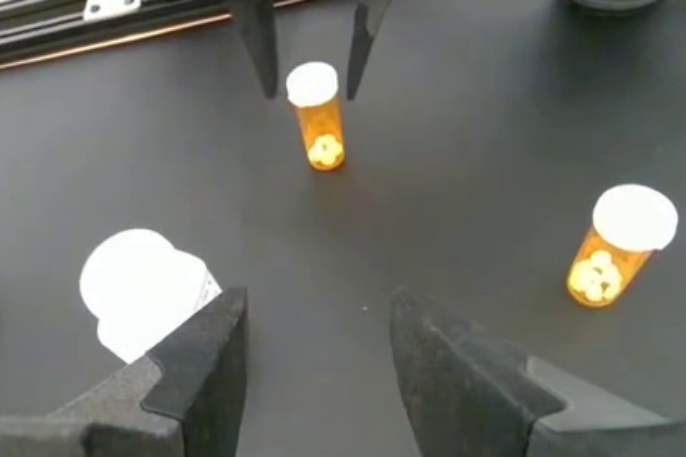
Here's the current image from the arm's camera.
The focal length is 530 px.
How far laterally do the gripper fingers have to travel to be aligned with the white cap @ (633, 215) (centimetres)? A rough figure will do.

Right: 13 cm.

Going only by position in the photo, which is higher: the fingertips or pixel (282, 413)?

The fingertips.

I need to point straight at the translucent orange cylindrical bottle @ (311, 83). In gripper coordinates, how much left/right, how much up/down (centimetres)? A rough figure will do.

Right: 1 cm and up: 3 cm.

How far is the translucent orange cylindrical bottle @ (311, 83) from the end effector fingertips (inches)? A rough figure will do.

About 7 in.

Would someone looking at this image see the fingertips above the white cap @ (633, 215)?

No.

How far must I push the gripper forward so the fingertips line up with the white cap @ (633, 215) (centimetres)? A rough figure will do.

About 9 cm.

